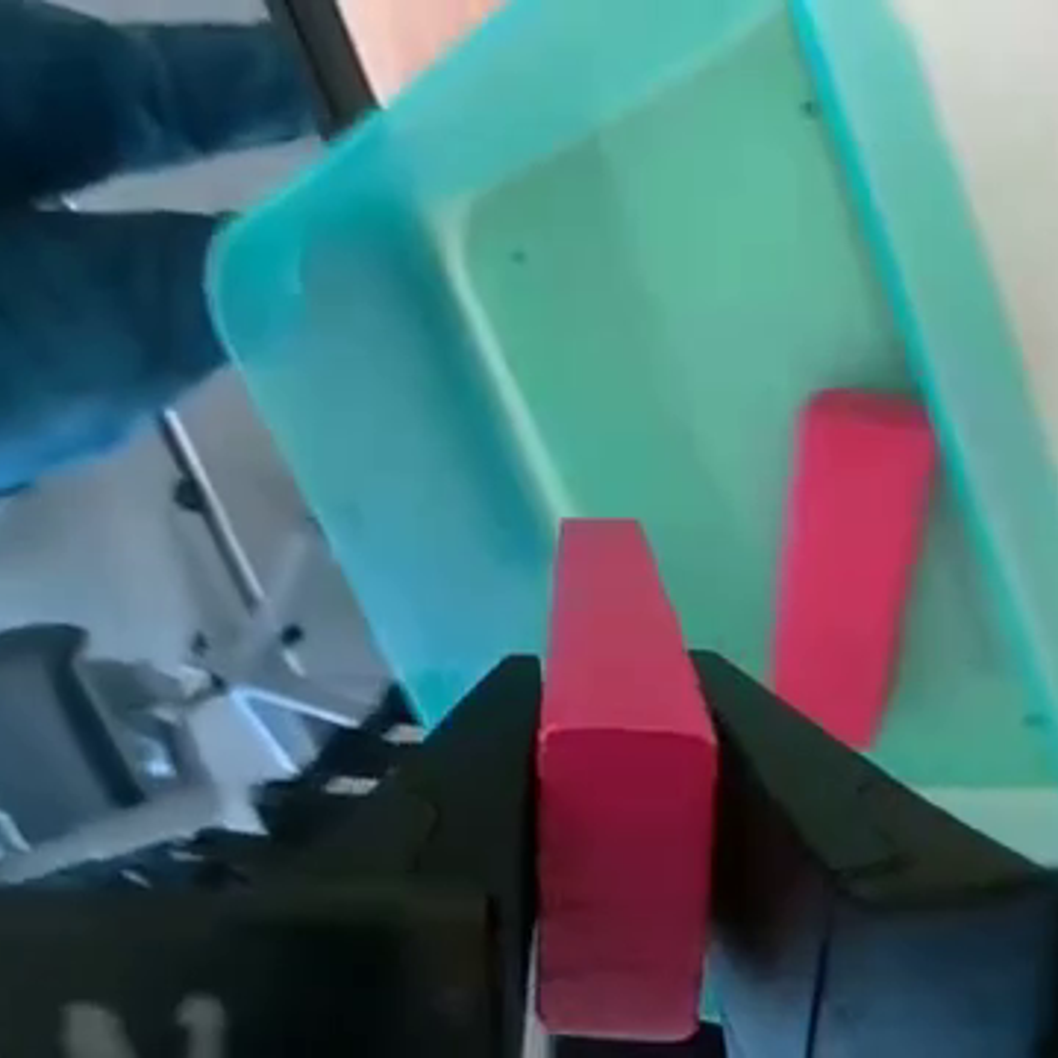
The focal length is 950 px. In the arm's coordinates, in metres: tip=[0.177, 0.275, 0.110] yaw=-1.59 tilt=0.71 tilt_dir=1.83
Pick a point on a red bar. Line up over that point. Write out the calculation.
Red bar: at (856, 589)
Spot straight below the gripper: (910, 423)
Offset right in the image ≈ -0.001 m
Offset up in the image ≈ -0.036 m
Image right, in the arm's axes = (cos(yaw), sin(yaw)) = (cos(-1.59), sin(-1.59)) = (-0.019, -1.000)
Image up, in the arm's axes = (-sin(yaw), cos(yaw)) = (1.000, -0.019)
Move = offset right · image right + offset up · image up = -0.001 · (-0.019, -1.000) + (-0.036) · (1.000, -0.019) = (-0.036, 0.002) m
Target = tip + move = (0.177, 0.275) + (-0.036, 0.002) = (0.141, 0.277) m
Distance to move = √((-0.036)² + 0.002²) = 0.036 m
Lined up before the move (within 0.02 m)? 0.036 ≥ 0.02, so no
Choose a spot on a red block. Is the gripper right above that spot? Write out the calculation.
Red block: at (618, 771)
Spot straight below the gripper: (910, 423)
Offset right in the image ≈ 0.018 m (measured parallel to the ground, though from here the point appears left of the landing spot)
Offset up in the image ≈ 0.017 m (measured parallel to the ground, though from here the point appears below the landing spot)
Image right, in the arm's axes = (cos(yaw), sin(yaw)) = (cos(-1.59), sin(-1.59)) = (-0.019, -1.000)
Image up, in the arm's axes = (-sin(yaw), cos(yaw)) = (1.000, -0.019)
Move = offset right · image right + offset up · image up = 0.018 · (-0.019, -1.000) + 0.017 · (1.000, -0.019) = (0.017, -0.018) m
Target = tip + move = (0.177, 0.275) + (0.017, -0.018) = (0.194, 0.257) m
Distance to move = √(0.017² + (-0.018)²) = 0.025 m
Lined up (within 0.02 m)? 0.025 ≥ 0.02, so no
